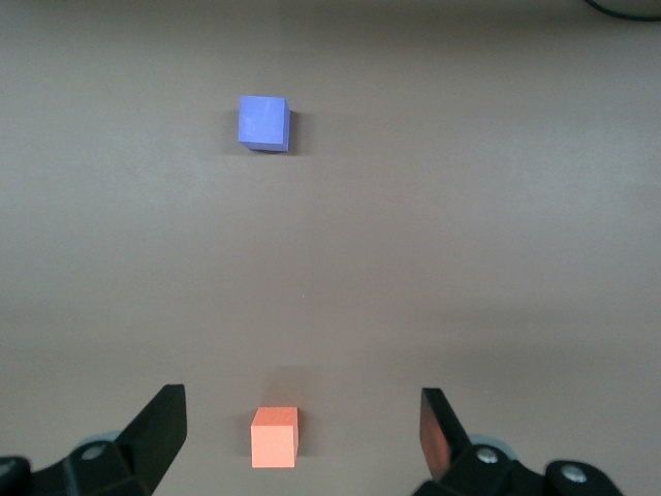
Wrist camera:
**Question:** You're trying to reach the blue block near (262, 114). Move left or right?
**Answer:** Looks like left.

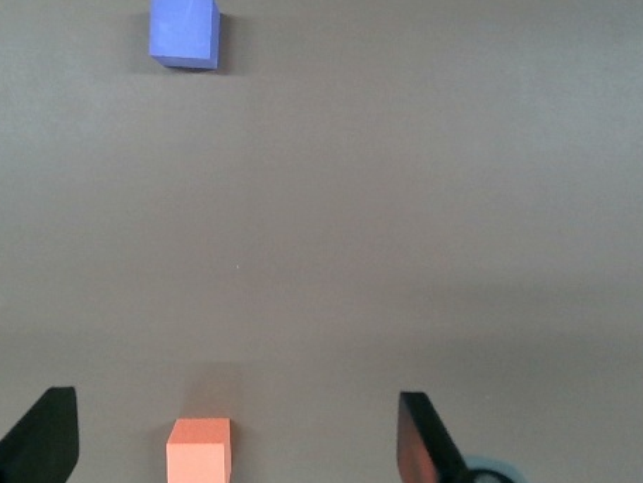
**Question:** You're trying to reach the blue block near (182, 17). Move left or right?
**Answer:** Looks like left.

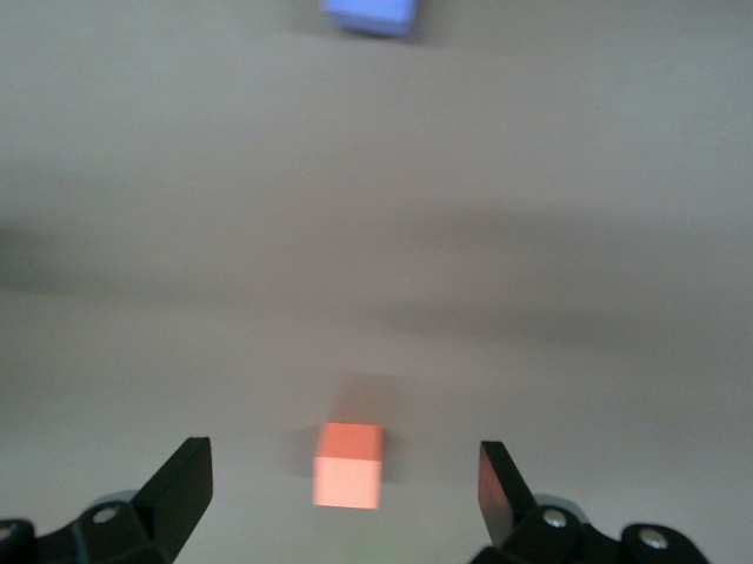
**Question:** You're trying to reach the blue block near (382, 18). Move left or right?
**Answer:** Looks like right.

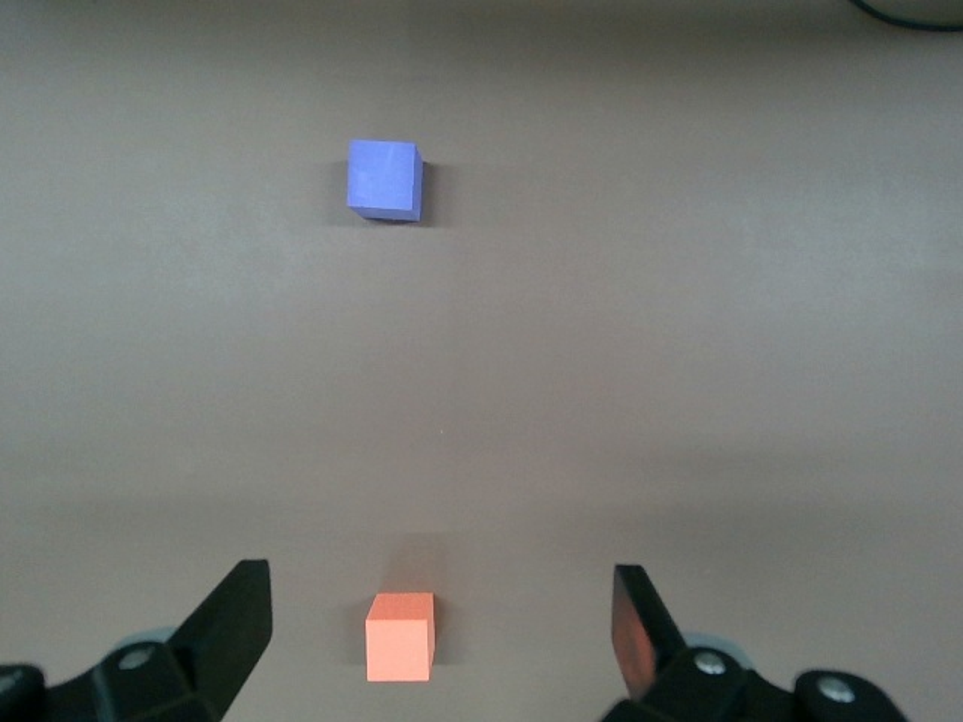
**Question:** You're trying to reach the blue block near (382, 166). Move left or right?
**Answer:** Looks like left.

